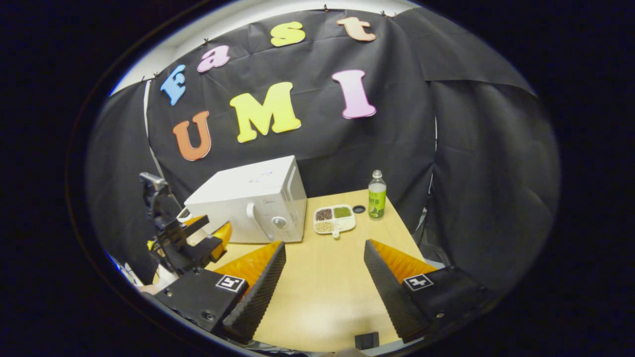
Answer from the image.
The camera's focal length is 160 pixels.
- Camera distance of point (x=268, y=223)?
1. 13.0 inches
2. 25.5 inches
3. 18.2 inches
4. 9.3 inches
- 3
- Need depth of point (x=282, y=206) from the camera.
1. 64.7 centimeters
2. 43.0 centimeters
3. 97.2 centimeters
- 2
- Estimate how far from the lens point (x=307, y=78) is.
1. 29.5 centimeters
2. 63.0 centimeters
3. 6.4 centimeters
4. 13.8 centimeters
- 2
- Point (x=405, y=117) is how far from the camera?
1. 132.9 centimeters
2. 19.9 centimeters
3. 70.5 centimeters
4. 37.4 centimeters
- 3
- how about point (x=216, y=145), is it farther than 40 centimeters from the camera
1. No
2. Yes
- 2
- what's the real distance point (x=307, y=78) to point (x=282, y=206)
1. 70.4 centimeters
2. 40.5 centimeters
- 1
